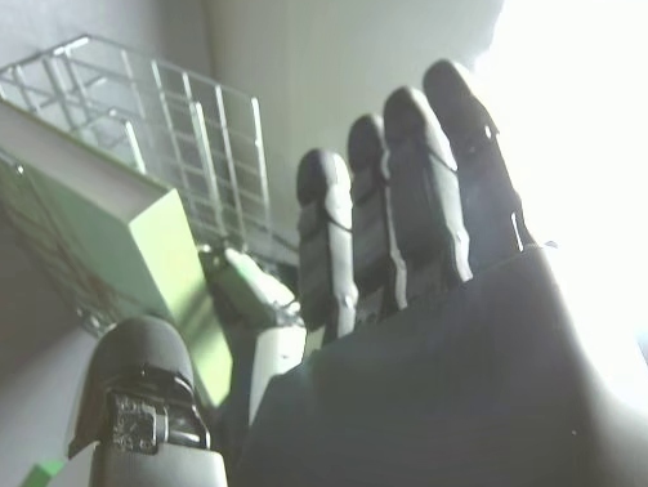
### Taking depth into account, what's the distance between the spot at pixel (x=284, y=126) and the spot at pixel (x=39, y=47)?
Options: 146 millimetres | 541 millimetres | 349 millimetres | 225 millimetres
225 millimetres

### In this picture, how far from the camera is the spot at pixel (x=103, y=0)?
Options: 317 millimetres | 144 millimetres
317 millimetres

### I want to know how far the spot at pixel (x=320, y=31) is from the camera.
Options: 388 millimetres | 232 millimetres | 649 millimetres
388 millimetres

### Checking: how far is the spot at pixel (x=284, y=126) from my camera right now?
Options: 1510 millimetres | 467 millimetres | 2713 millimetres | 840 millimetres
467 millimetres

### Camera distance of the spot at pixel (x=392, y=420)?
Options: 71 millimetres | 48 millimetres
71 millimetres

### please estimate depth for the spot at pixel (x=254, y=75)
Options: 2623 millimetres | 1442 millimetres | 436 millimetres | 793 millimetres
436 millimetres

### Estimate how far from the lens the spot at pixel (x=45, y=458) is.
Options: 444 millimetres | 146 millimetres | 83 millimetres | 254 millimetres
444 millimetres

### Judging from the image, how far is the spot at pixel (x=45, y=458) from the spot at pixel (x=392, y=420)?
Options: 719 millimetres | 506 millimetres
506 millimetres

